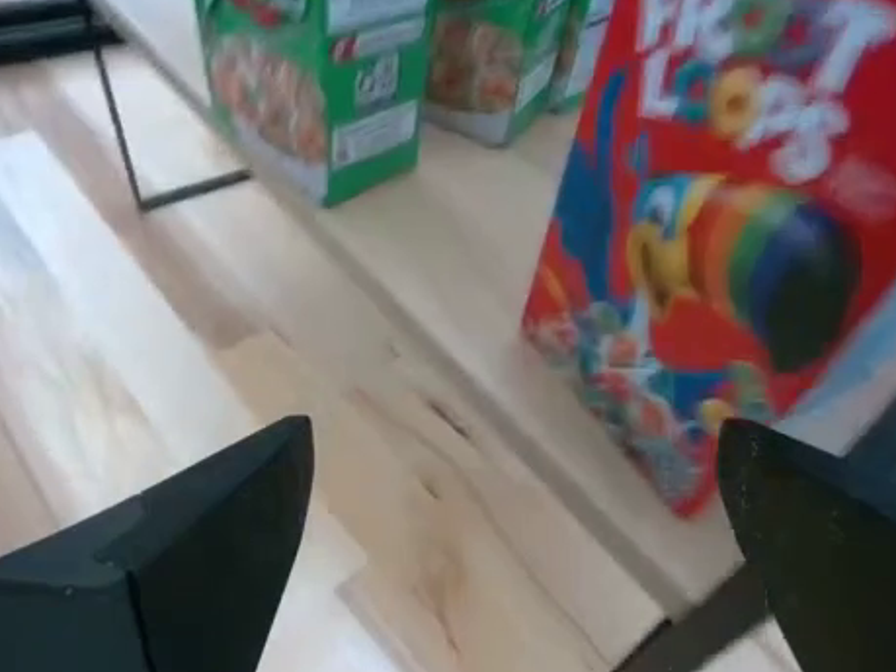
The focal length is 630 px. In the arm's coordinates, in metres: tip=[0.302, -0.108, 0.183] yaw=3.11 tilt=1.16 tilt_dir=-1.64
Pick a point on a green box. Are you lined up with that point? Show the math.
Green box: pixel (498, 18)
Where the gripper would land, going straight down: below the picture
Offset right in the picture: about 0.000 m
Offset up in the picture: about 0.175 m
Picture right, in the arm's axes = (cos(yaw), sin(yaw)) = (cos(3.11), sin(3.11)) = (-1.000, 0.032)
Picture up, in the arm's axes = (-sin(yaw), cos(yaw)) = (-0.032, -1.000)
Move = offset right * picture right + offset up * picture up = 0.000 * (-1.000, 0.032) + 0.175 * (-0.032, -1.000) = (-0.006, -0.175) m
New position = tip + move = (0.302, -0.108) + (-0.006, -0.175) = (0.296, -0.283) m
Distance to move = sqrt((-0.006)^2 + (-0.175)^2) = 0.175 m
Lined up (within 0.02 m)? 0.175 >= 0.02, so no
